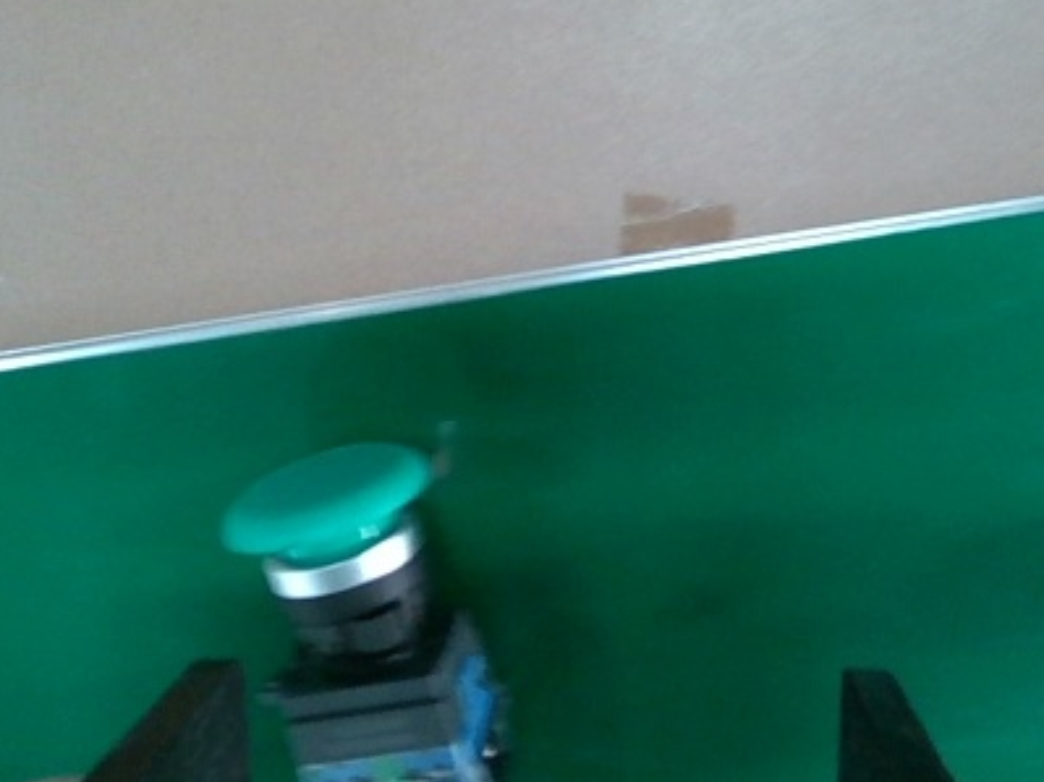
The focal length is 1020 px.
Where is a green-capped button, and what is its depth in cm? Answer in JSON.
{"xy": [325, 506], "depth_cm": 18.9}
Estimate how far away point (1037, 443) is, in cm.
20.0
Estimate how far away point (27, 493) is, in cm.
21.2
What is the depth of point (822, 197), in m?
0.26
